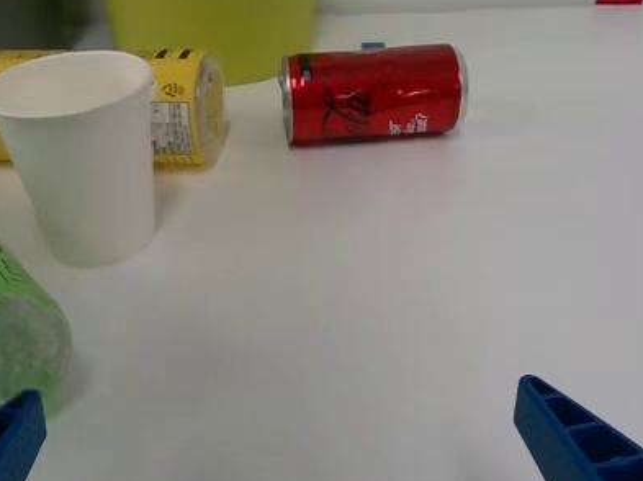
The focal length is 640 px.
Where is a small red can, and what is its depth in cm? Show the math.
Location: (434, 89)
Edge pixels: (283, 101), (466, 87)
Apparent size = √((466 - 283)² + (101 - 87)²) = 184 px
Actual size ≈ 10.5 cm
Distance from the camera = focal length × actual size / apparent size = 640 × 10.5 / 184 = 36.5 cm
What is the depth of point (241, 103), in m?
0.451
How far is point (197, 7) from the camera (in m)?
0.440
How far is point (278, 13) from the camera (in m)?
0.465
